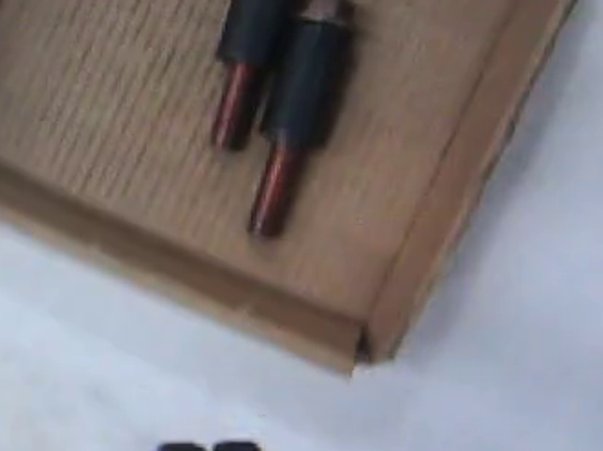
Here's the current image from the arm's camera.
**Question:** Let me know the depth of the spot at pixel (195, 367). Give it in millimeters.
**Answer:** About 275 millimeters

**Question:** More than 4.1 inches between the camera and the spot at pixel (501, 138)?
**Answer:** Yes

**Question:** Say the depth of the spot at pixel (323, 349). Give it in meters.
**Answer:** About 0.234 meters

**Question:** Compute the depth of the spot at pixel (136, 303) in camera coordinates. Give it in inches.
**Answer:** About 10.9 inches

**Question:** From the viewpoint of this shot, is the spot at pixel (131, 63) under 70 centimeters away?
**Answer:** Yes

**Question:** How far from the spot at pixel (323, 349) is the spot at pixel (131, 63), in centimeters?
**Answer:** About 11.0 centimeters

